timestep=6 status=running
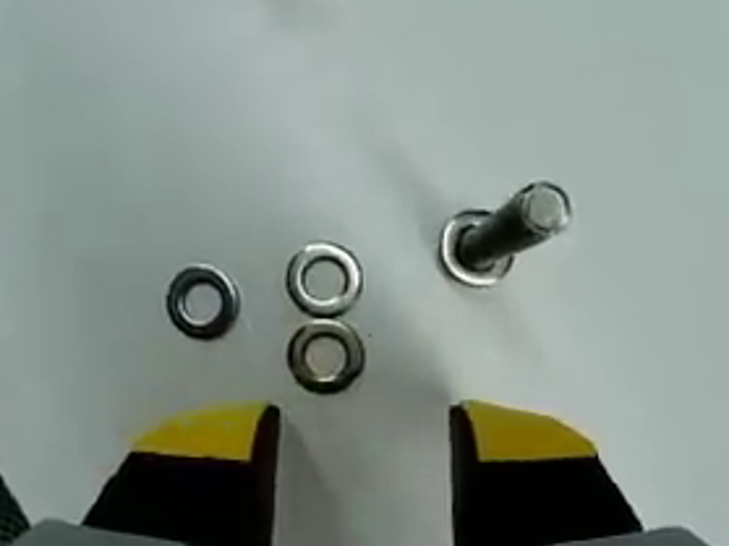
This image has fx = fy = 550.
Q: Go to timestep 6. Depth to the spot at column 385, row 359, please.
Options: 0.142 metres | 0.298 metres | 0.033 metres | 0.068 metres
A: 0.142 metres
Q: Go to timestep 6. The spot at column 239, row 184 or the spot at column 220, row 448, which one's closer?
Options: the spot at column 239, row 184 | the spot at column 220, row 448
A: the spot at column 220, row 448
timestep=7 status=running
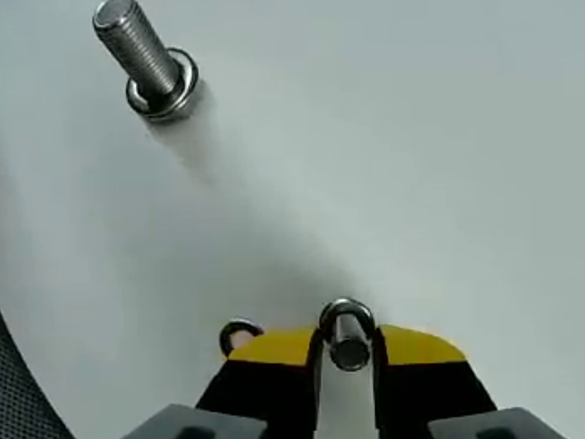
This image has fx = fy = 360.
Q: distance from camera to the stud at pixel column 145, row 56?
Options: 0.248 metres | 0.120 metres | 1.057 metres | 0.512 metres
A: 0.120 metres
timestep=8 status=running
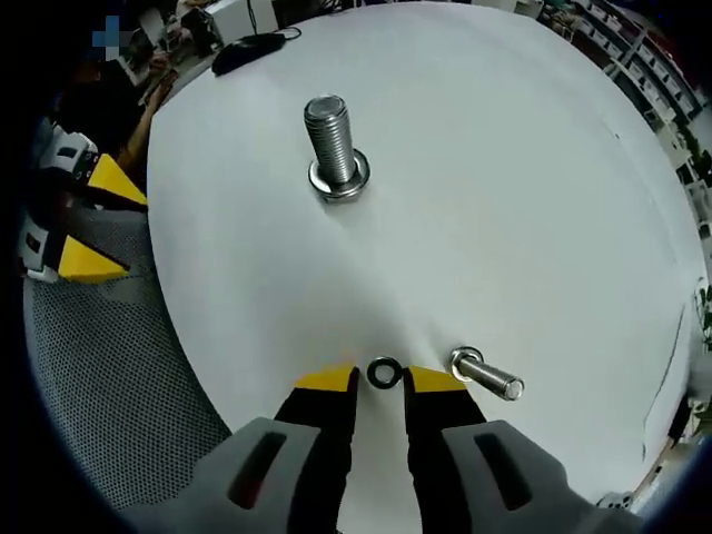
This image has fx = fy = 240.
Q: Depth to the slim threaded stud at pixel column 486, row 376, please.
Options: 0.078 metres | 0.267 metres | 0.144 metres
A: 0.078 metres
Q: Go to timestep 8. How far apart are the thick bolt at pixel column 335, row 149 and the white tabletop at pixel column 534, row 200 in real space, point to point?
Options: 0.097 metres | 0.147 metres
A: 0.147 metres
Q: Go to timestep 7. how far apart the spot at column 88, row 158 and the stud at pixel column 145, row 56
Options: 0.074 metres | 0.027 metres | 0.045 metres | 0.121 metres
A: 0.074 metres
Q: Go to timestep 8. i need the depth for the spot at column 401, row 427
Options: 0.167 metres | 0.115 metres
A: 0.115 metres
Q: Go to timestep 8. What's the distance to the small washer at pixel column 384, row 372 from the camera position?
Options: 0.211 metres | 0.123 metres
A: 0.123 metres
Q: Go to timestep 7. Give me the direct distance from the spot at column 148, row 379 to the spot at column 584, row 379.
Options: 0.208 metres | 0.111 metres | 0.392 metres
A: 0.208 metres
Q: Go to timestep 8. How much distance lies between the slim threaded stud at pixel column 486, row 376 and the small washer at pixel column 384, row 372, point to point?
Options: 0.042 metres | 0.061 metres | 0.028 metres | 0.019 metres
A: 0.061 metres
